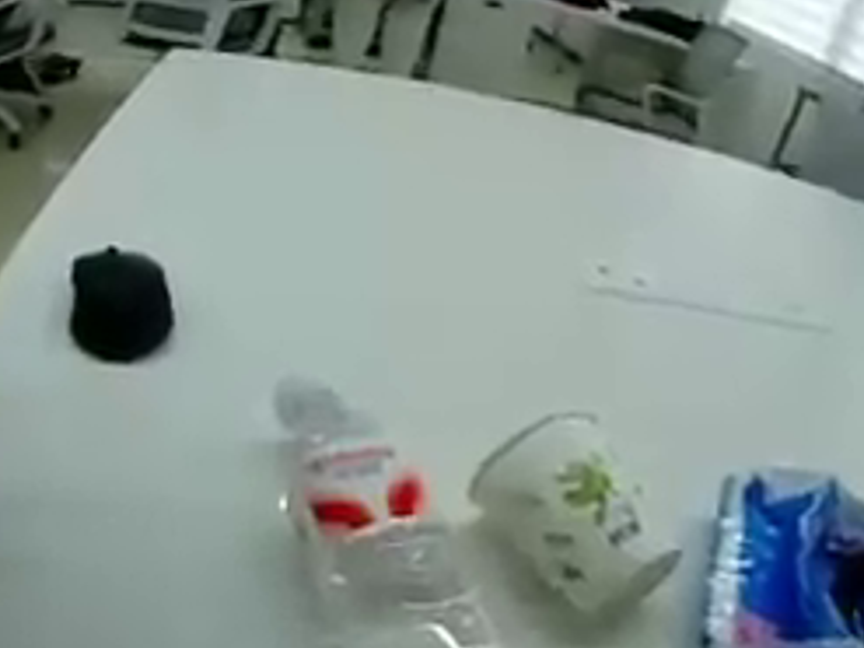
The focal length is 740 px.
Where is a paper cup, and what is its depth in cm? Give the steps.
Pixel: (571, 516)
Edge pixels: (518, 435), (624, 609)
Size in the image = √((624 - 518)² + (609 - 435)²) = 204 px
Actual size ≈ 8.9 cm
Depth = focal length × actual size / size in the image = 740 × 8.9 / 204 = 32.3 cm
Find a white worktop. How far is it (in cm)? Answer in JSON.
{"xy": [536, 267], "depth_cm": 61.9}
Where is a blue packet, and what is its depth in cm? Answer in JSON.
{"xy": [788, 593], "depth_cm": 33.9}
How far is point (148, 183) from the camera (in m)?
0.55
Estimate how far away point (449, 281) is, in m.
0.55
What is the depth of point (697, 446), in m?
0.47
